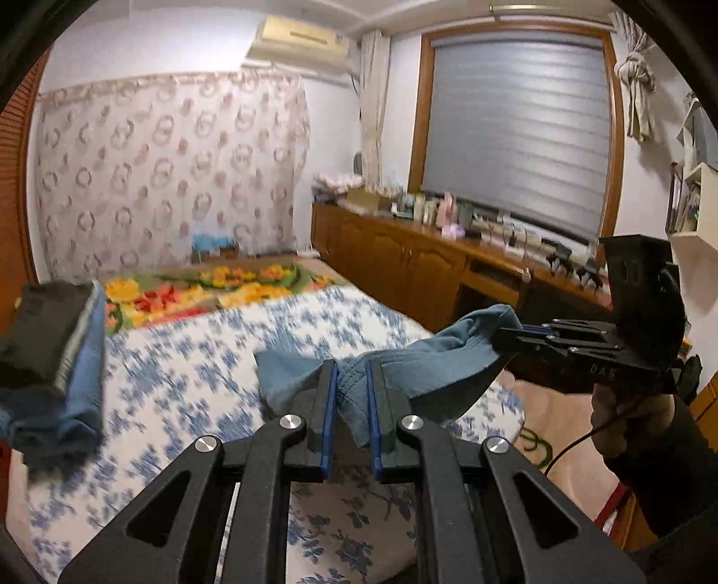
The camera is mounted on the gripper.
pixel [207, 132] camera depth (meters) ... 1.59
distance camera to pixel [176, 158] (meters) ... 1.53
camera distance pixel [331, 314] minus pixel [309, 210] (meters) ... -1.89
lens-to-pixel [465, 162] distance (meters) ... 1.72
